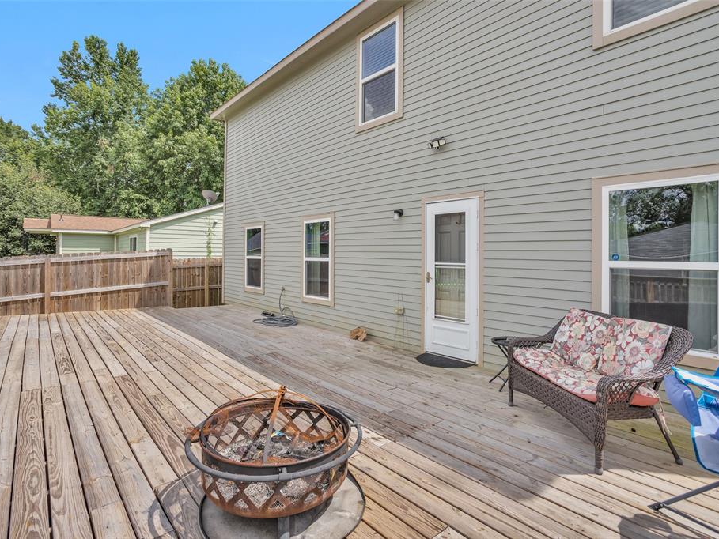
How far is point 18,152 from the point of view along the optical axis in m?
26.5

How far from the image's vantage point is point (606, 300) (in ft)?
11.0

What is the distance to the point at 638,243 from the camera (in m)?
3.23

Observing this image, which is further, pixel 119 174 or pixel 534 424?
pixel 119 174

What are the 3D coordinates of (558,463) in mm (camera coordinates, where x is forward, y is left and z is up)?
(2284, -1240, -1205)

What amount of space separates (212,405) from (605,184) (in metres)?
4.03

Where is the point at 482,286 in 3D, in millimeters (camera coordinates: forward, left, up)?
(4330, -1450, -199)

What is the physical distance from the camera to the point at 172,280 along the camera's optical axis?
33.9 feet

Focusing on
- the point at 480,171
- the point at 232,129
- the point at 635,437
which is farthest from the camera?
the point at 232,129

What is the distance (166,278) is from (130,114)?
811 inches

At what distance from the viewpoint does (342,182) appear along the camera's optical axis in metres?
6.41

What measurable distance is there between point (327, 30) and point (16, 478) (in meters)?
6.75

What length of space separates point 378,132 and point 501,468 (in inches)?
191

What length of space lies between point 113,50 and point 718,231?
3396 cm

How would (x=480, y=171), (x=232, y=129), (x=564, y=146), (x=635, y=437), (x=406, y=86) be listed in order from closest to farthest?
(x=635, y=437)
(x=564, y=146)
(x=480, y=171)
(x=406, y=86)
(x=232, y=129)

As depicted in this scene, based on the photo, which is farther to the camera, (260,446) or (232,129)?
(232,129)

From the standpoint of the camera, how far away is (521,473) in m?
2.19

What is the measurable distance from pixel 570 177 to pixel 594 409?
2.35 metres

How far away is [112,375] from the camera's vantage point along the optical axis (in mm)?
4026

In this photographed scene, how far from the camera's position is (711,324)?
9.40 feet

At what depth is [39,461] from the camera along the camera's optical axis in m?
2.32

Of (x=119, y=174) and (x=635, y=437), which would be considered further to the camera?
(x=119, y=174)

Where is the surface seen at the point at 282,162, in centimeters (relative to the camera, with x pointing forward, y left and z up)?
(793, 162, 227)
